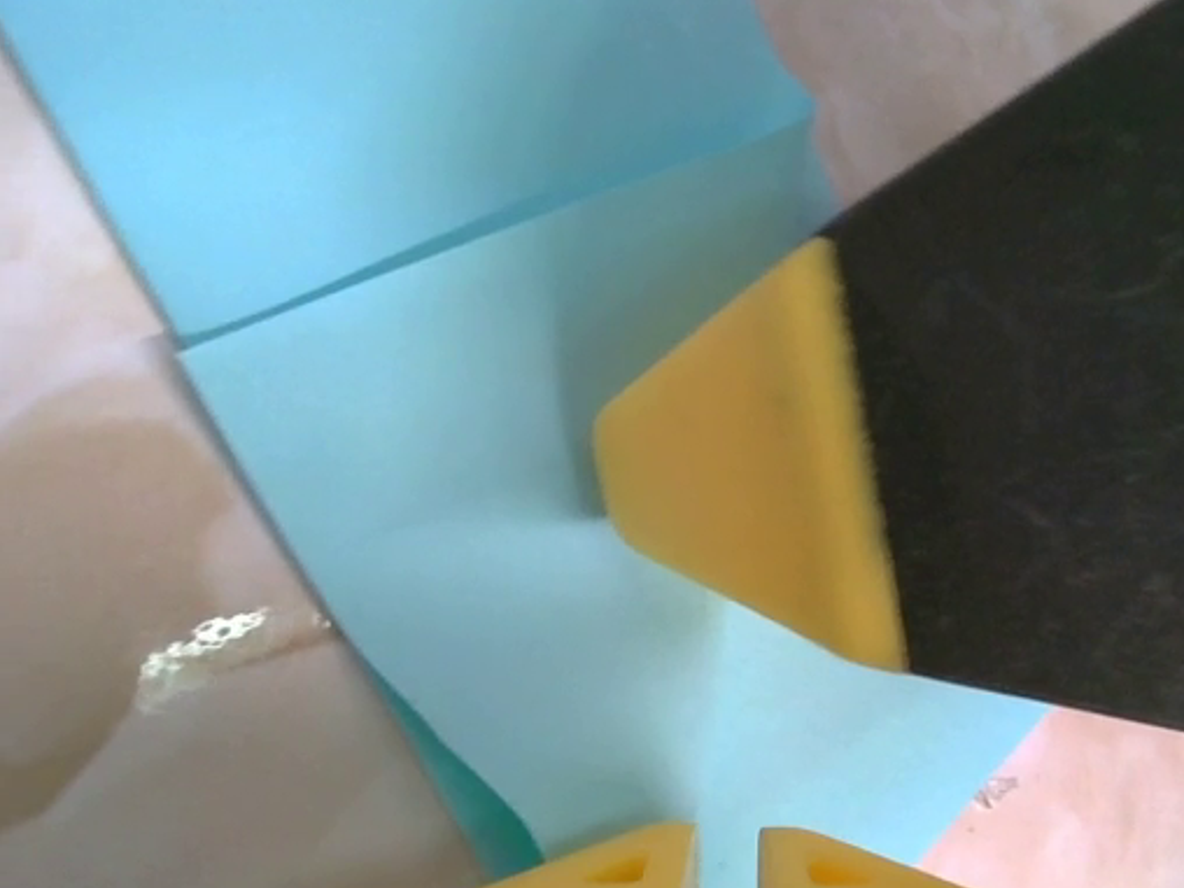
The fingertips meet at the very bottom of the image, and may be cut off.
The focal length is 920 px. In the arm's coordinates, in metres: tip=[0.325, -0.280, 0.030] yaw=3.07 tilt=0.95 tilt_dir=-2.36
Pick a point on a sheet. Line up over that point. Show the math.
Sheet: at (457, 175)
Spot straight below the gripper: (642, 854)
Offset right in the image ≈ -0.028 m
Offset up in the image ≈ 0.073 m
Image right, in the arm's axes = (cos(yaw), sin(yaw)) = (cos(3.07), sin(3.07)) = (-0.997, 0.072)
Image up, in the arm's axes = (-sin(yaw), cos(yaw)) = (-0.072, -0.997)
Move = offset right × image right + offset up × image up = -0.028 × (-0.997, 0.072) + 0.073 × (-0.072, -0.997) = (0.023, -0.075) m
Goal = tip + move = (0.325, -0.280) + (0.023, -0.075) = (0.348, -0.355) m
Distance to move = √(0.023² + (-0.075)²) = 0.078 m
Lined up before moving (within 0.02 m)? 0.078 ≥ 0.02, so no
